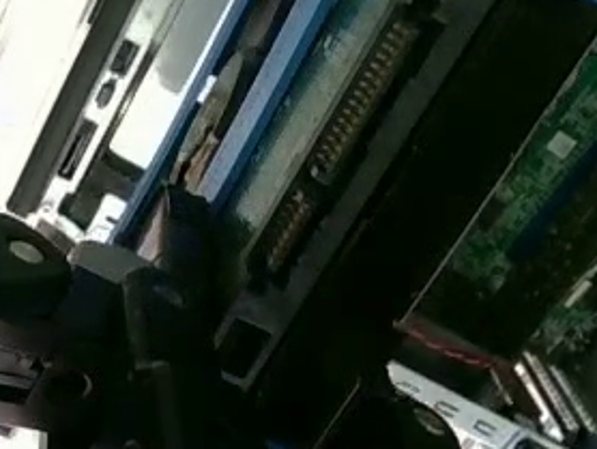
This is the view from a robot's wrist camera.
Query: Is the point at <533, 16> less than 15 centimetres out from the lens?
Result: yes
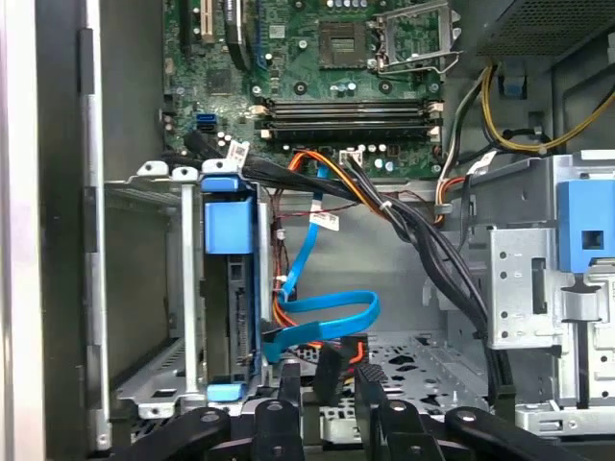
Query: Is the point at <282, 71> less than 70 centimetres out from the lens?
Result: yes
